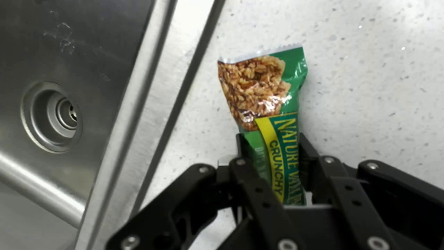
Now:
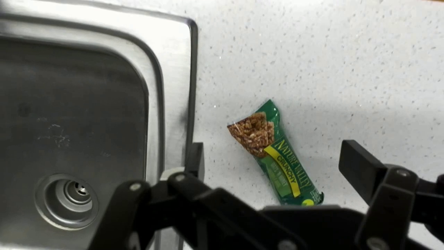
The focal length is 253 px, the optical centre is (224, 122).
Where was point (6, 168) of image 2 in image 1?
[5, 56]
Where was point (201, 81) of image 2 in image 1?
out of view
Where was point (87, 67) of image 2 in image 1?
out of view
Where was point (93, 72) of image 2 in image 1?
out of view
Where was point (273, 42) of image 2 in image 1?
out of view
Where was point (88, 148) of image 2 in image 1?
[90, 64]
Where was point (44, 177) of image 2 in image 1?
[38, 81]
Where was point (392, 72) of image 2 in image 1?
out of view
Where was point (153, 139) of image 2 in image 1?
[147, 50]
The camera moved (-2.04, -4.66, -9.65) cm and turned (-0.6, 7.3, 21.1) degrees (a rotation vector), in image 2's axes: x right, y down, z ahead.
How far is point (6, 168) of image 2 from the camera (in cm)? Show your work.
Match in image 1: (5, 56)
Lens distortion: small
With the camera's turn undone = (5, 56) rotated by (0.6, -7.3, -21.1) degrees = (-70, 145)
Disparity in x = -70 - 6 = -76 px
Pixels from centre = -70 - 224 = -294 px
Depth = (focal length · move right - pixels from centre · move ahead) / disparity = (253 · (-2.04) - (-294) · (-9.65)) / (-76) = (-516.12 - 2837.1) / (-76) = -3353.22 / (-76) = 44.1 cm
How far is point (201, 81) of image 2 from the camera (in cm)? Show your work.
Match in image 1: out of view, so can't triangulate
Estimated depth ≈ 26.1 cm
